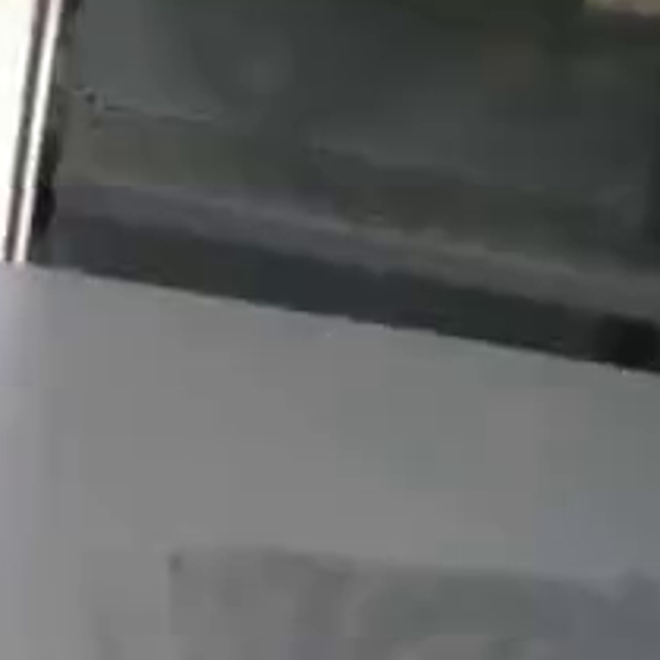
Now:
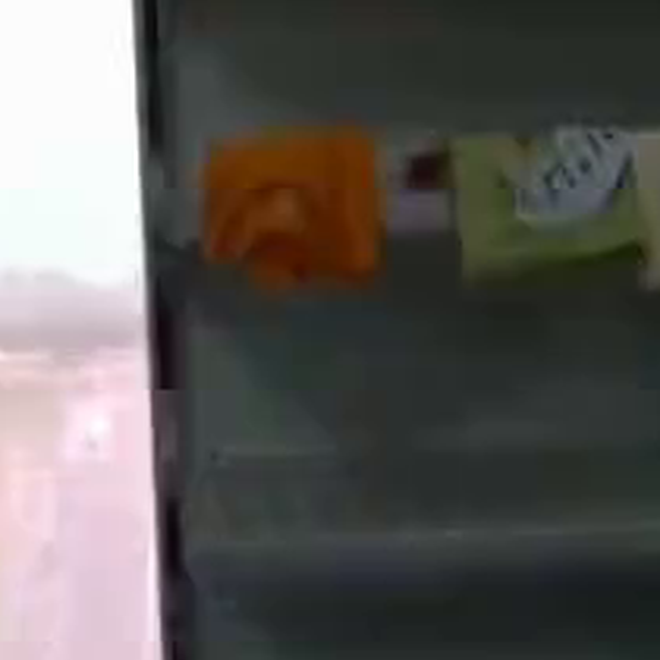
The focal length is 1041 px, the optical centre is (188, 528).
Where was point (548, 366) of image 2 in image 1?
[452, 88]
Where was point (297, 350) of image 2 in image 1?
out of view
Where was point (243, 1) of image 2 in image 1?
out of view
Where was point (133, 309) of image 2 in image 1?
out of view
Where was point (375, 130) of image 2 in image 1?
out of view
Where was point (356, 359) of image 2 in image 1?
[264, 27]
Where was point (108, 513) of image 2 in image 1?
out of view
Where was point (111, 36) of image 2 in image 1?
out of view
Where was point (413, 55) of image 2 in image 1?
out of view
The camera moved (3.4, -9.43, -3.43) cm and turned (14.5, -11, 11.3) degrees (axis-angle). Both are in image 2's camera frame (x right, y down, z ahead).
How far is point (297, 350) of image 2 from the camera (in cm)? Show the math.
In image 1: out of view, so can't triangulate
Depth ≈ 146.4 cm
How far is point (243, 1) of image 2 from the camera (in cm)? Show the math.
In image 1: out of view, so can't triangulate
Depth ≈ 136.9 cm
